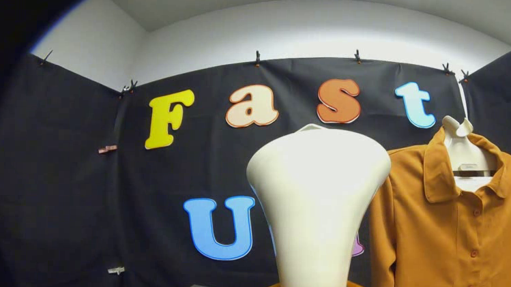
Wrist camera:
(1) Say how far the orange-brown button-up shirt at <452, 240> is from pixel <142, 161>.
Solution: ~50.1 in
(2) Which is the more distant of the white garment steamer at <316, 240> and the orange-brown button-up shirt at <452, 240>?
Solution: The orange-brown button-up shirt lies farther out.
(3) What distance is pixel <466, 173> from the camera at?
Solution: 11.3 in, roughly.
(4) What's the as-the-crow-flies distance from the white garment steamer at <316, 240> to pixel <435, 255>?
Solution: They're about 14.3 in apart.
(5) Check whether the distance from the camera to pixel <453, 130> is below 6.1 in. (Y/N)
Solution: N.
(6) distance from camera to pixel <243, 141>?
Solution: That's 39.2 in.
(7) Verify: pixel <435, 255> has smaller depth from the camera than pixel <142, 161>. (Y/N)
Solution: Y.
